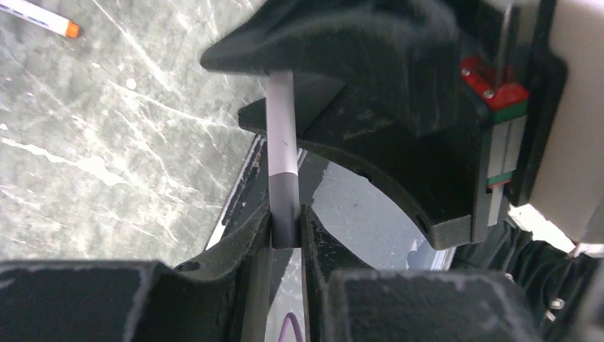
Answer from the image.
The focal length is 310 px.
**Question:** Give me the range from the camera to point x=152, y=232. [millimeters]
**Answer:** Approximately 304 mm.

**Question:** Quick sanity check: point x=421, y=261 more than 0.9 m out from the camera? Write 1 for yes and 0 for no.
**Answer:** 0

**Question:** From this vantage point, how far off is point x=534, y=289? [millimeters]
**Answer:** Estimated at 800 mm.

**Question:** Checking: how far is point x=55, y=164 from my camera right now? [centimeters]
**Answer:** Its depth is about 25.1 cm.

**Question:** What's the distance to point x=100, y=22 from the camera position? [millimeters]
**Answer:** Approximately 256 mm.

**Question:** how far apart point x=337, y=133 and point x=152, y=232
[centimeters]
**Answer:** Looks like 24.8 cm.

